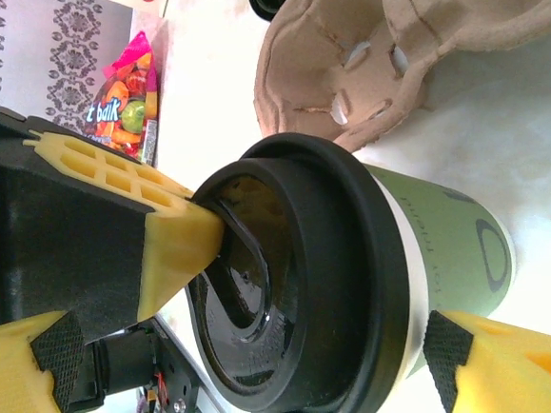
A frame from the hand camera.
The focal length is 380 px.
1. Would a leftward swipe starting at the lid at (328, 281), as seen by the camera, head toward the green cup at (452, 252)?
No
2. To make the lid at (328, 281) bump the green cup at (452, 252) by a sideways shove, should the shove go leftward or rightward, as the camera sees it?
Rightward
